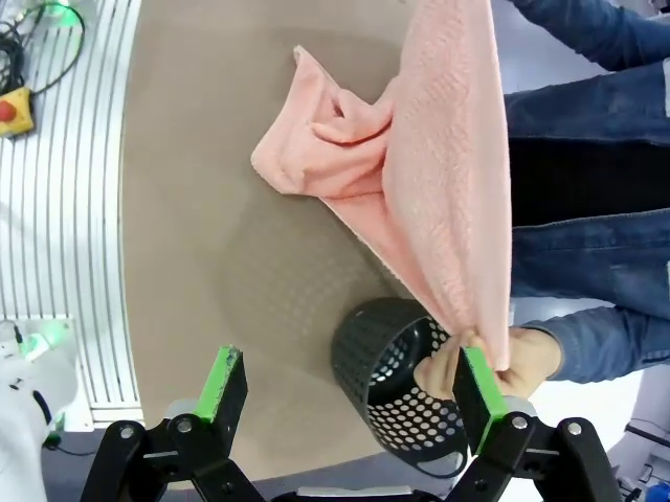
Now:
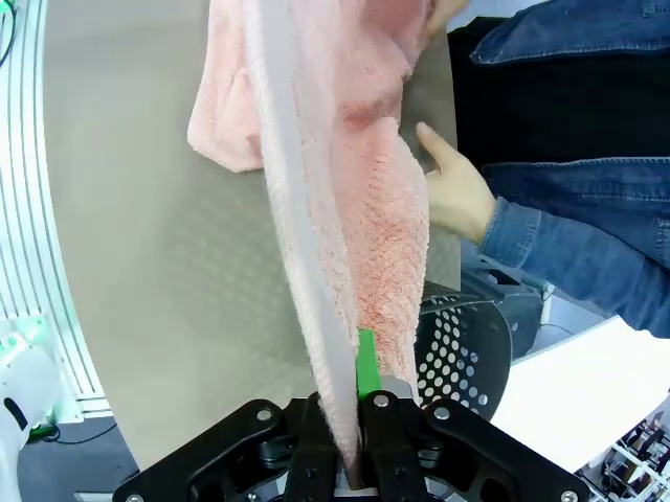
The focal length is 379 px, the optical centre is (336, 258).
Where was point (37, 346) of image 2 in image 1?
[58, 349]
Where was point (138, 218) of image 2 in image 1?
[203, 235]
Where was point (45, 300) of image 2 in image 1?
[74, 305]
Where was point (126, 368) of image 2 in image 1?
[166, 371]
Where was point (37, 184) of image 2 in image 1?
[85, 194]
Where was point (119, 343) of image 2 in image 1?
[165, 346]
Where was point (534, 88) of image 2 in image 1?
[518, 163]
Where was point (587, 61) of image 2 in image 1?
[559, 144]
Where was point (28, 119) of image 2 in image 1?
[85, 132]
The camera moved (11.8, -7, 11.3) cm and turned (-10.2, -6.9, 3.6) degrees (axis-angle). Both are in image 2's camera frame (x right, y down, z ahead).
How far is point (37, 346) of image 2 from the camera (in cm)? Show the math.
Match in image 1: (58, 349)
Lens distortion: too large to triangulate
Depth: about 54.1 cm
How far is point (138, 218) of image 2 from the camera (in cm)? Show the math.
Match in image 1: (203, 235)
Lens distortion: too large to triangulate
Depth: about 44.8 cm
